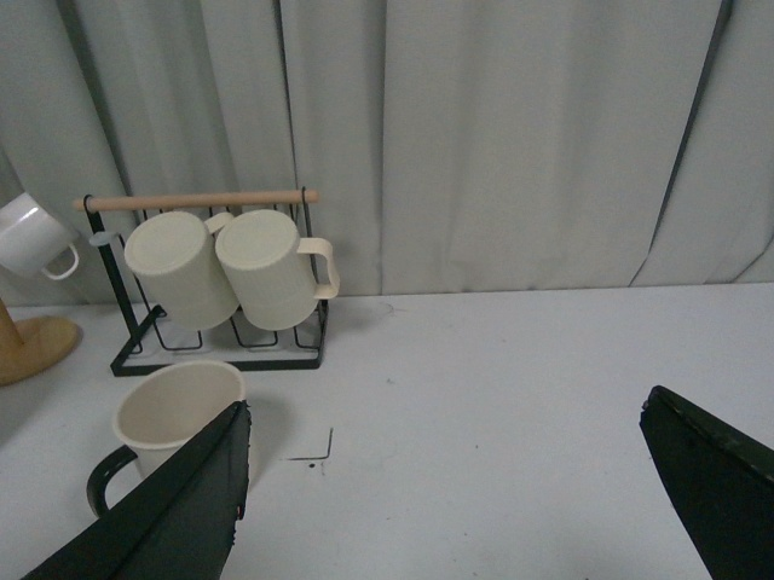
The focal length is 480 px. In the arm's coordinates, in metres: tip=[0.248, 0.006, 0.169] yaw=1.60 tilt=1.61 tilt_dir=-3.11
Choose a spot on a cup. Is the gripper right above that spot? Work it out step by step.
Cup: pixel (168, 412)
Where the gripper would land: below the picture
Offset right in the picture ≈ -0.196 m
Offset up in the picture ≈ 0.229 m
Picture right, in the arm's axes = (cos(yaw), sin(yaw)) = (cos(1.60), sin(1.60)) = (-0.029, 1.000)
Picture up, in the arm's axes = (-sin(yaw), cos(yaw)) = (-1.000, -0.029)
Move = offset right × picture right + offset up × picture up = -0.196 × (-0.029, 1.000) + 0.229 × (-1.000, -0.029) = (-0.223, -0.203) m
Goal = tip + move = (0.248, 0.006) + (-0.223, -0.203) = (0.025, -0.197) m
Length of the move = √((-0.223)² + (-0.203)²) = 0.302 m
Lined up (within 0.02 m)? 0.302 ≥ 0.02, so no
